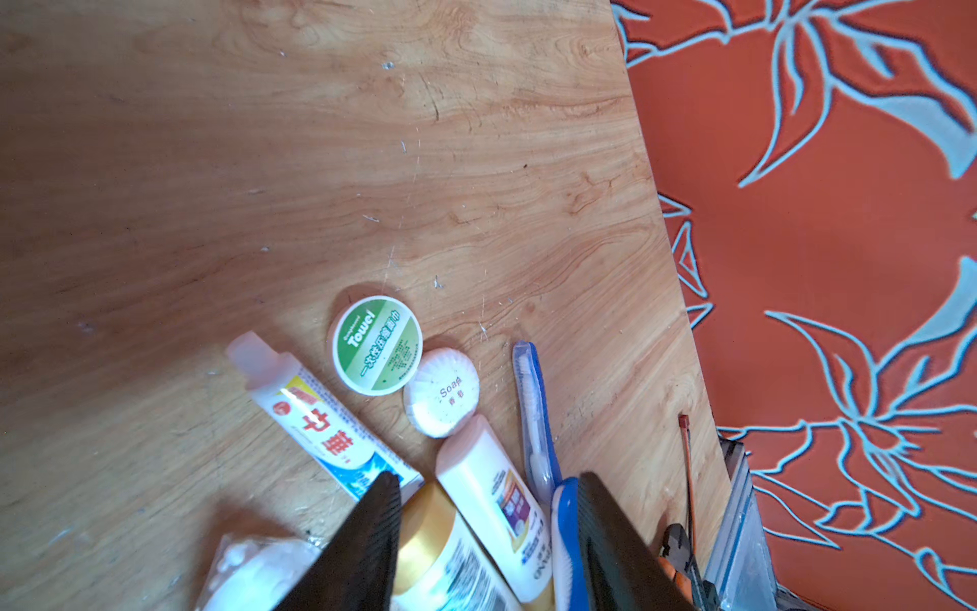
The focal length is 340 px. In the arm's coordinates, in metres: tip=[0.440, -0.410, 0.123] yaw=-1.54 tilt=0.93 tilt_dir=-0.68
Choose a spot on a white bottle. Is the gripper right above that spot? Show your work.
White bottle: pixel (496, 508)
Where the gripper would land: (375, 441)
Gap right in the picture ≈ 0.066 m
Gap up in the picture ≈ -0.039 m
Picture right, in the arm's axes = (cos(yaw), sin(yaw)) = (cos(-1.54), sin(-1.54)) = (0.031, -1.000)
Picture up, in the arm's axes = (-sin(yaw), cos(yaw)) = (1.000, 0.031)
Move = gap right × picture right + gap up × picture up = 0.066 × (0.031, -1.000) + (-0.039) × (1.000, 0.031) = (-0.037, -0.067) m
New position = tip + move = (0.440, -0.410) + (-0.037, -0.067) = (0.403, -0.477) m
Distance to move = √((-0.037)² + (-0.067)²) = 0.077 m
Lined up (within 0.02 m)? 0.077 ≥ 0.02, so no
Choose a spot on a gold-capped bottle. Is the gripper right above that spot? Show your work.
Gold-capped bottle: pixel (439, 550)
Where the gripper would land: (375, 441)
Gap right in the picture ≈ 0.032 m
Gap up in the picture ≈ -0.049 m
Picture right, in the arm's axes = (cos(yaw), sin(yaw)) = (cos(-1.54), sin(-1.54)) = (0.031, -1.000)
Picture up, in the arm's axes = (-sin(yaw), cos(yaw)) = (1.000, 0.031)
Move = gap right × picture right + gap up × picture up = 0.032 × (0.031, -1.000) + (-0.049) × (1.000, 0.031) = (-0.048, -0.034) m
New position = tip + move = (0.440, -0.410) + (-0.048, -0.034) = (0.392, -0.444) m
Distance to move = √((-0.048)² + (-0.034)²) = 0.059 m
Lined up (within 0.02 m)? 0.059 ≥ 0.02, so no
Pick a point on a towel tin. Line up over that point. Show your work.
Towel tin: pixel (378, 345)
Where the gripper would land: (375, 441)
Gap right in the picture ≈ 0.001 m
Gap up in the picture ≈ 0.041 m
Picture right, in the arm's axes = (cos(yaw), sin(yaw)) = (cos(-1.54), sin(-1.54)) = (0.031, -1.000)
Picture up, in the arm's axes = (-sin(yaw), cos(yaw)) = (1.000, 0.031)
Move = gap right × picture right + gap up × picture up = 0.001 × (0.031, -1.000) + 0.041 × (1.000, 0.031) = (0.041, 0.000) m
New position = tip + move = (0.440, -0.410) + (0.041, 0.000) = (0.481, -0.410) m
Distance to move = √(0.041² + 0.000²) = 0.041 m
Lined up before the move (within 0.02 m)? 0.041 ≥ 0.02, so no
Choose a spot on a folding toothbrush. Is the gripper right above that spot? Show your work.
Folding toothbrush: pixel (534, 418)
Where the gripper would land: (375, 441)
Gap right in the picture ≈ 0.111 m
Gap up in the picture ≈ -0.001 m
Picture right, in the arm's axes = (cos(yaw), sin(yaw)) = (cos(-1.54), sin(-1.54)) = (0.031, -1.000)
Picture up, in the arm's axes = (-sin(yaw), cos(yaw)) = (1.000, 0.031)
Move = gap right × picture right + gap up × picture up = 0.111 × (0.031, -1.000) + (-0.001) × (1.000, 0.031) = (0.002, -0.111) m
New position = tip + move = (0.440, -0.410) + (0.002, -0.111) = (0.442, -0.521) m
Distance to move = √(0.002² + (-0.111)²) = 0.111 m
Lined up (within 0.02 m)? 0.111 ≥ 0.02, so no
